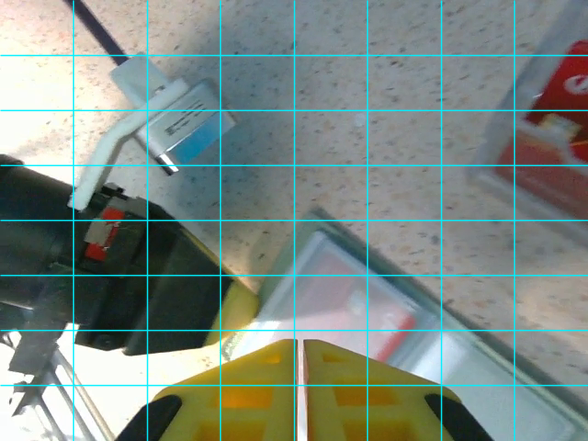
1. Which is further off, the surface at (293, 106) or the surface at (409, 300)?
The surface at (293, 106).
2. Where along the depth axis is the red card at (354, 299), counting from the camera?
~6.9 in.
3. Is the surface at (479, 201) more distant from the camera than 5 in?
Yes.
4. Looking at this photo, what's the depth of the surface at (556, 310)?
~5.8 in.
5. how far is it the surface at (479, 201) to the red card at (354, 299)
~2.9 in.
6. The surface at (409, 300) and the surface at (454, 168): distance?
~2.6 in.
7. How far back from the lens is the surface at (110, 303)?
~6.0 in.
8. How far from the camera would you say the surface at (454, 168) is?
~6.6 in.
